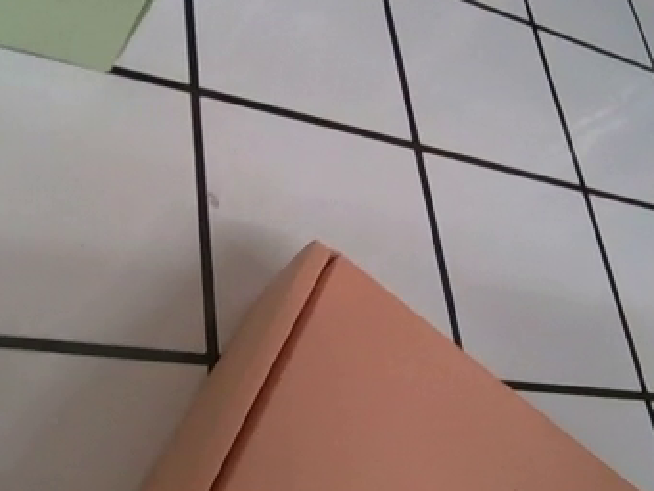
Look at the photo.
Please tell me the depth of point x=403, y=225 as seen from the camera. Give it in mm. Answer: Around 295 mm
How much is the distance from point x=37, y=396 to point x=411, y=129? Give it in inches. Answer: Around 7.7 in
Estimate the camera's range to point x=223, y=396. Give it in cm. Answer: Around 19.1 cm
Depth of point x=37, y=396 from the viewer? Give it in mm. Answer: Around 189 mm
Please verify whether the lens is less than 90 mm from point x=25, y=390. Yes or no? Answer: No
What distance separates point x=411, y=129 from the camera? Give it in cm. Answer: Around 32.4 cm
